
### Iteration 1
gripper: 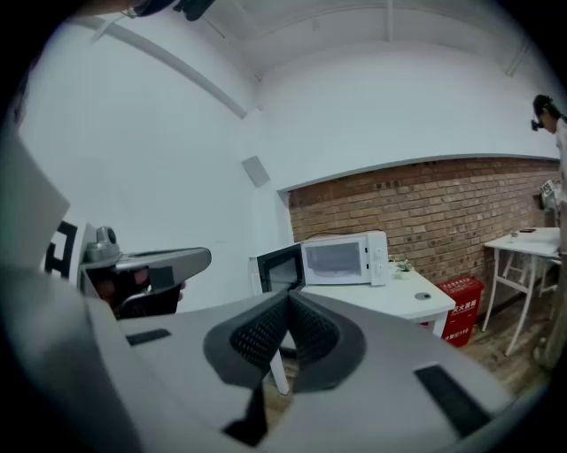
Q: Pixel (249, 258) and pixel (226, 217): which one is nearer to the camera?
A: pixel (249, 258)
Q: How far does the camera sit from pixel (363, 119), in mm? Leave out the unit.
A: 738
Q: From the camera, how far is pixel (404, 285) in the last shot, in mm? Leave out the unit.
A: 466
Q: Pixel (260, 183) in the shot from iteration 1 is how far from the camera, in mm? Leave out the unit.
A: 1025

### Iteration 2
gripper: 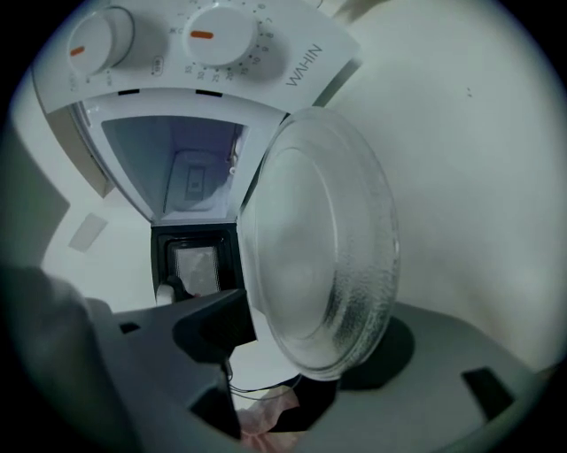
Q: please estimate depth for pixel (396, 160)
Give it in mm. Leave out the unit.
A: 60
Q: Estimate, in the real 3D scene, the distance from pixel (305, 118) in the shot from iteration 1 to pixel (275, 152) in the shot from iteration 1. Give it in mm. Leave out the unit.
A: 390
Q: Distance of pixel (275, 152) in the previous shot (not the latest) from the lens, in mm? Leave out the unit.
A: 1038
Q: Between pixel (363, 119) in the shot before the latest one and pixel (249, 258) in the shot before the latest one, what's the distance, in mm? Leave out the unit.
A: 1152
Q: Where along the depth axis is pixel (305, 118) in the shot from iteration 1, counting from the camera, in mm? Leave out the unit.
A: 925
